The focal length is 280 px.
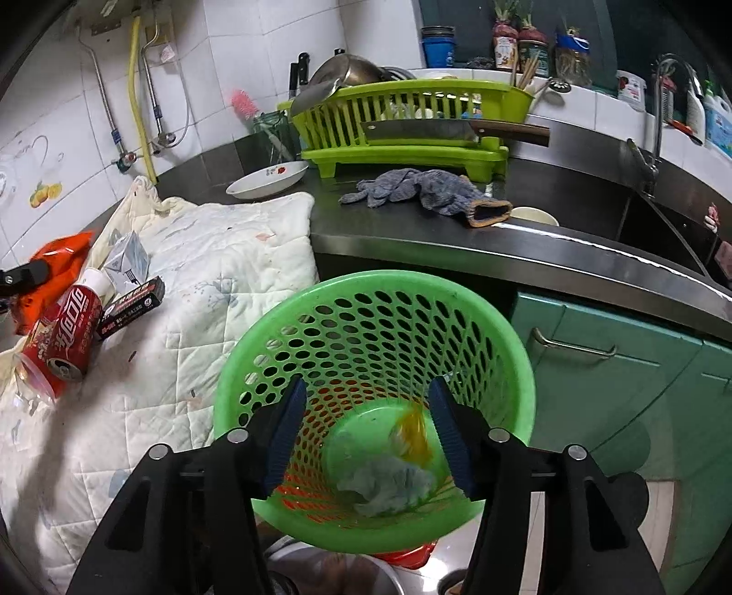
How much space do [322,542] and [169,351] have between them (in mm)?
235

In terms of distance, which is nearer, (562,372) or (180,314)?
(180,314)

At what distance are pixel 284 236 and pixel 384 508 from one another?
380mm

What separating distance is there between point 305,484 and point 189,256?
33.8 cm

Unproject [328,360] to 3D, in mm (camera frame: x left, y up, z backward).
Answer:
(47, -63, -356)

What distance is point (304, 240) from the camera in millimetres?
335

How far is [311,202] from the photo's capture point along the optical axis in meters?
0.362

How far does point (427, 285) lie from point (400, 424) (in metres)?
0.238

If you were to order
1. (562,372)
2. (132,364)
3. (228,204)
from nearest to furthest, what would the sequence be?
(132,364), (562,372), (228,204)

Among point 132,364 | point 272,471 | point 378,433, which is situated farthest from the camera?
point 378,433

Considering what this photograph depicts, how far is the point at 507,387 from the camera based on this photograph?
0.208 meters

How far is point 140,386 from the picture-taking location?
0.684 feet

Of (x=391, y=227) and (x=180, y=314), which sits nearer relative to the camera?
(x=180, y=314)

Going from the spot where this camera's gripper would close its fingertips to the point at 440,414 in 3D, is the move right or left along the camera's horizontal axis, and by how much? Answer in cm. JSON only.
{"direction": "right", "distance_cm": 2.7}

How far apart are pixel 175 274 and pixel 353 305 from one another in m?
0.242

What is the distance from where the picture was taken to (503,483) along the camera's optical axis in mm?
54

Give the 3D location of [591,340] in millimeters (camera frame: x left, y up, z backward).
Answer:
(-286, -37, -269)

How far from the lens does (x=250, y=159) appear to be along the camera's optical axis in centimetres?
66.0

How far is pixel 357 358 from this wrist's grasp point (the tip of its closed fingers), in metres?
0.259

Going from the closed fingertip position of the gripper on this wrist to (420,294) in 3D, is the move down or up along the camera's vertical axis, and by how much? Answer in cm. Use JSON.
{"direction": "up", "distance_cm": 5.5}

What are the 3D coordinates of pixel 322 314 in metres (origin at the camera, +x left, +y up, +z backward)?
(0.049, -0.003, -0.320)

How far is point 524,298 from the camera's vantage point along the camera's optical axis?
0.282 m

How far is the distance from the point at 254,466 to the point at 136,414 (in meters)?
0.243

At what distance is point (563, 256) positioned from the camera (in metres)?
0.247

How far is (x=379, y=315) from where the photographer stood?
1.102 feet

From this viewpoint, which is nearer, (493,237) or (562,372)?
(493,237)

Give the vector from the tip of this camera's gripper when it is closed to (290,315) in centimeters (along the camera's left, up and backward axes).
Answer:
(8.2, 3.3, -16.9)
